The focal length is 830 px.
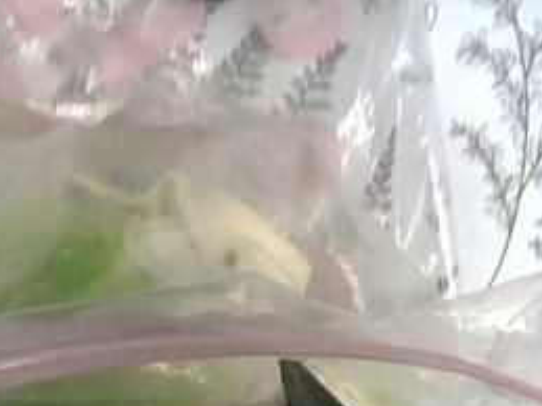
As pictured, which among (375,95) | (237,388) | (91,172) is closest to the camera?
(237,388)

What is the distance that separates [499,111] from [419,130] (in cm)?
2.4

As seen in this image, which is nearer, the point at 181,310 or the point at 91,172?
the point at 181,310

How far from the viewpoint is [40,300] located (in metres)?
0.126

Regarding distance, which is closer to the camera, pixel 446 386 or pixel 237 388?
pixel 237 388

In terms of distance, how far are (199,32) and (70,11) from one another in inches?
1.47

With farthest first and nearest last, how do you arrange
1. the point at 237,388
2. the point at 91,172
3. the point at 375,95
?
the point at 375,95
the point at 91,172
the point at 237,388

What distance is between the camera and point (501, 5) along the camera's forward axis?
0.838 feet

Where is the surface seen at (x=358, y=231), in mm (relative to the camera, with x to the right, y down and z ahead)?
(24, 8, 238)

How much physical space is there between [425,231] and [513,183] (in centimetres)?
3.0

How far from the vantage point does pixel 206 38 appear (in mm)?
239

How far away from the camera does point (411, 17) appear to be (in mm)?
250

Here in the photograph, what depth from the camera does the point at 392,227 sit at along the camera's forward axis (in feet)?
0.787

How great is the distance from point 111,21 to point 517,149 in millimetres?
122

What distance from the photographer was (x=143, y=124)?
231mm

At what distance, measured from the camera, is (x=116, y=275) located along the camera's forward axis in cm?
12.1

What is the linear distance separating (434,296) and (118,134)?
3.92 inches

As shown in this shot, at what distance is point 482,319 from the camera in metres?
0.239

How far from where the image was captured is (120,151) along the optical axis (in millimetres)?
228

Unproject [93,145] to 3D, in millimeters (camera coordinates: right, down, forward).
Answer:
(-50, -16, 227)

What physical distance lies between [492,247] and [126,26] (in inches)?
4.80

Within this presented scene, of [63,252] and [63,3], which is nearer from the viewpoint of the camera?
[63,252]

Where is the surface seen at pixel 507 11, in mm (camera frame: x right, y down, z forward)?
(68, -55, 256)
